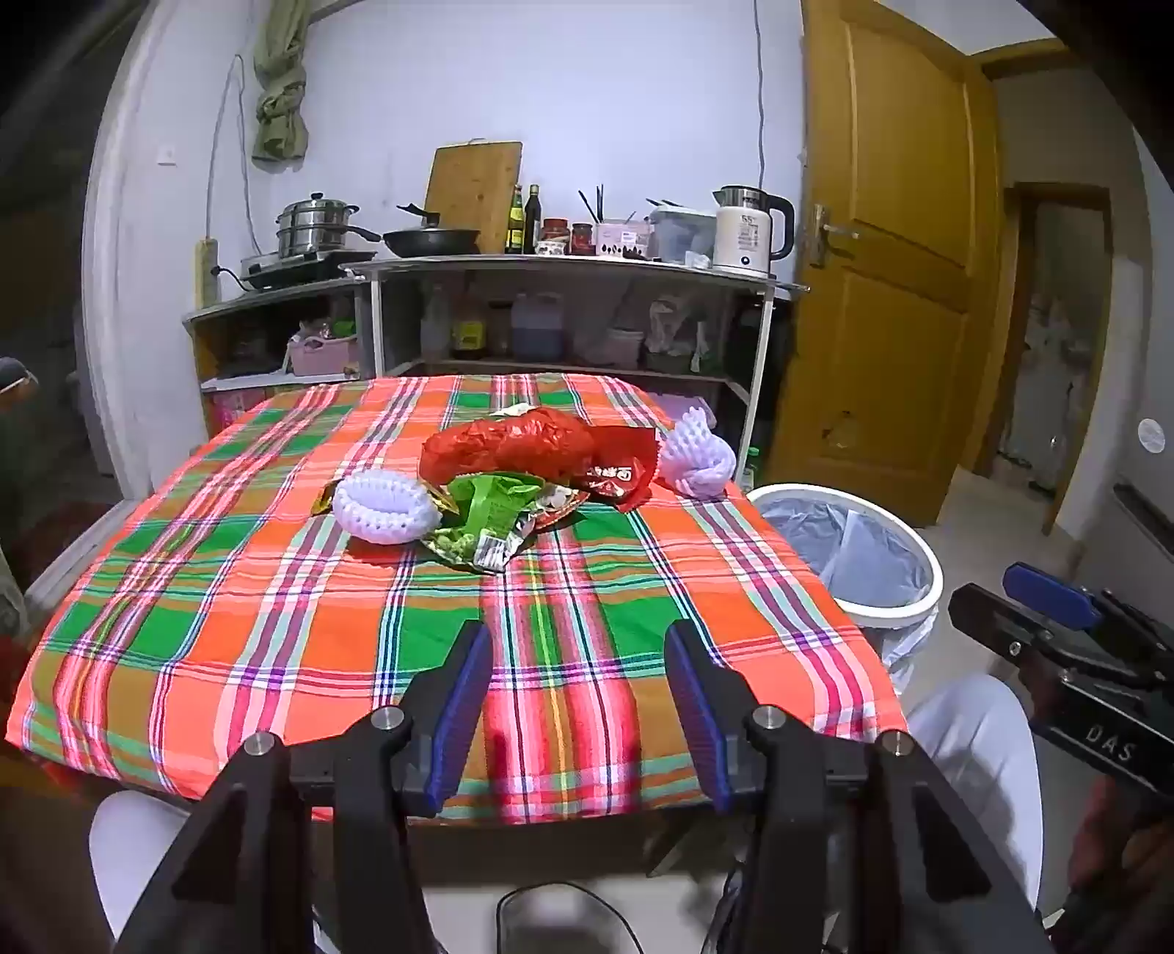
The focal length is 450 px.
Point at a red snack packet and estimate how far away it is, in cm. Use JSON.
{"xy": [544, 442], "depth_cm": 29.0}
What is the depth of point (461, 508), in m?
0.28
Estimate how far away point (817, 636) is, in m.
0.23
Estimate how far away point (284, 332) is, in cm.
111.5
